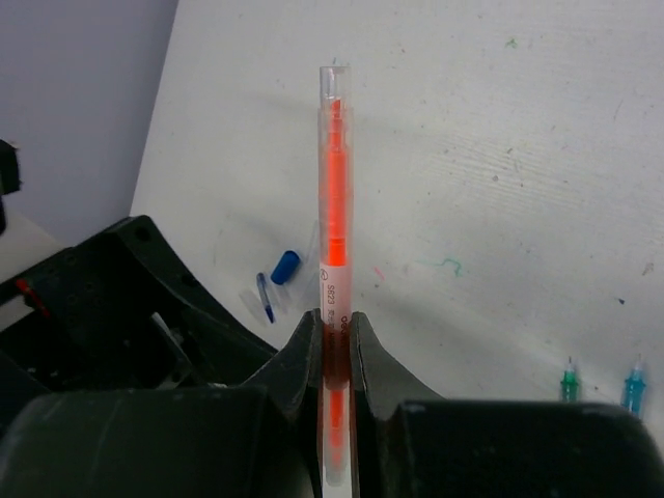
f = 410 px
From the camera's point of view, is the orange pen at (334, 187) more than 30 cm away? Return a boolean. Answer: False
